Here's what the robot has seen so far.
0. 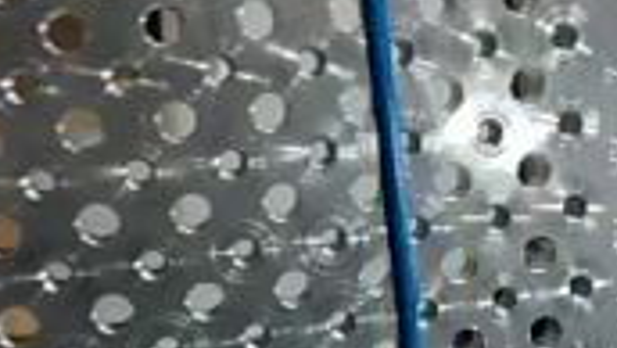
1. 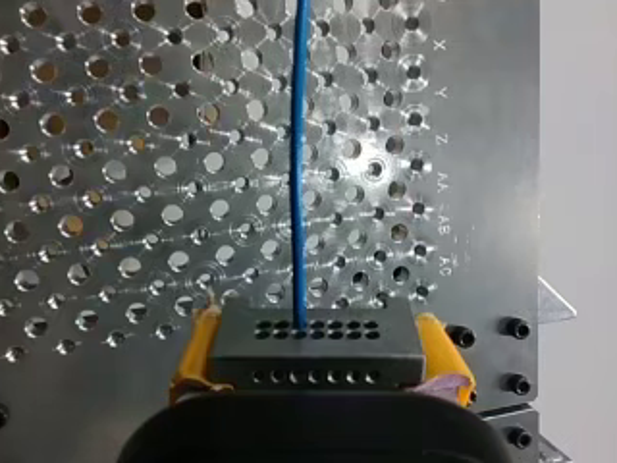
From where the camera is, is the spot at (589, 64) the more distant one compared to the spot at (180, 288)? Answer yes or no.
Yes.
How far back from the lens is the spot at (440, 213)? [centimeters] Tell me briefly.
The spot at (440, 213) is at a depth of 27.1cm.
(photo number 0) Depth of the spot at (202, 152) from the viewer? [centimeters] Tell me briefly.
The z-distance from the camera to the spot at (202, 152) is 24.3cm.
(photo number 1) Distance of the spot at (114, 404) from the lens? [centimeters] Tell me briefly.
Seen from the camera, the spot at (114, 404) lies at a depth of 25.1cm.
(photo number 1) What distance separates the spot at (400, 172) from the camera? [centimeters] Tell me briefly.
From the lens, the spot at (400, 172) is about 26.3cm away.
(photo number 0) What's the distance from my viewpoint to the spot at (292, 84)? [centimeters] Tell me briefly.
The spot at (292, 84) appears at a camera distance of 24.4cm.
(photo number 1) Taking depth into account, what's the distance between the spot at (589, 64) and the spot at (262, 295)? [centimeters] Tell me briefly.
distance from the spot at (589, 64) to the spot at (262, 295) is roughly 20.3cm
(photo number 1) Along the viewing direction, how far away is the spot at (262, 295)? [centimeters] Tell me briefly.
The distance from the camera to the spot at (262, 295) is 25.8cm.
